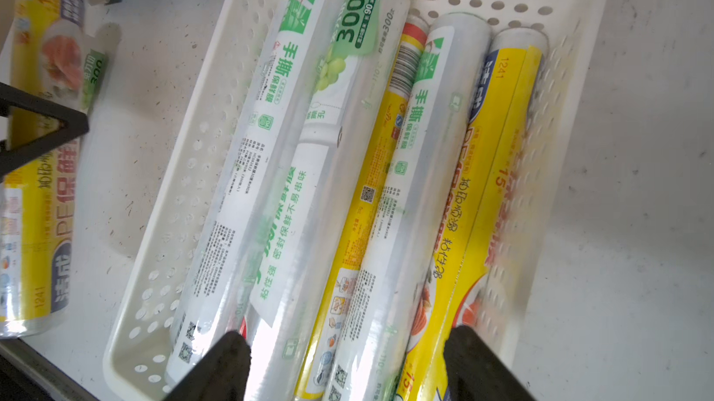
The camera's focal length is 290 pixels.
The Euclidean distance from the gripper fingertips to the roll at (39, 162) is 24.9 cm.
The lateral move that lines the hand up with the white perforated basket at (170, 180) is 13.6 cm to the left.
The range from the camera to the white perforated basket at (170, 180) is 23.6 cm.
